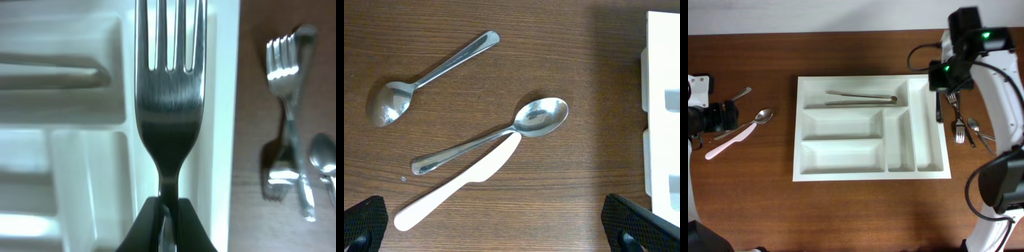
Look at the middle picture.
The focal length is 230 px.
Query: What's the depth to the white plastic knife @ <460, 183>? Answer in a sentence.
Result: I'd say 264 mm.
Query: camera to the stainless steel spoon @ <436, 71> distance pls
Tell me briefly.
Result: Roughly 275 mm from the viewpoint.
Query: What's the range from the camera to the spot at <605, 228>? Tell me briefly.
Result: 96 mm, roughly.
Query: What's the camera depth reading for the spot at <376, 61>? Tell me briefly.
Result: 271 mm or so.
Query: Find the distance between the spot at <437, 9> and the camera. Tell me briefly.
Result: Close to 287 mm.
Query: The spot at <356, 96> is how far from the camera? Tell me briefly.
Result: 264 mm from the camera.
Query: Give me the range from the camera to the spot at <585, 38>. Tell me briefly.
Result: Maybe 305 mm.
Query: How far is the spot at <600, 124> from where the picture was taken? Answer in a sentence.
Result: The depth is 293 mm.
